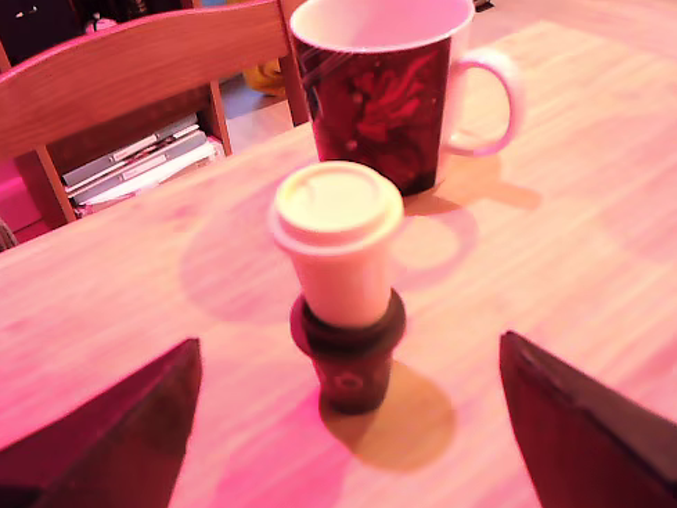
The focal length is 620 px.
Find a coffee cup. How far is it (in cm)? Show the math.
Position in the image: (382, 82)
Edge pixels: (310, 106), (510, 60)
Span in pixels = sqrt((510 - 310)**2 + (106 - 60)**2) = 205 px
Actual span ~ 8.9 cm
Distance from the camera = focal length * actual span / span in pixels = 620 * 8.9 / 205 = 26.9 cm
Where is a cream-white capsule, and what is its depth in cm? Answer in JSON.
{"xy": [338, 240], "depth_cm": 15.8}
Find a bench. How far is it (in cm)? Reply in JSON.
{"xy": [623, 237], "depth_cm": 26.7}
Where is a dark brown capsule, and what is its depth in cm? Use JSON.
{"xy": [348, 356], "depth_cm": 18.2}
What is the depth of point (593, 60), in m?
0.40
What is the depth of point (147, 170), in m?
1.35
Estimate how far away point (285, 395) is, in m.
0.22
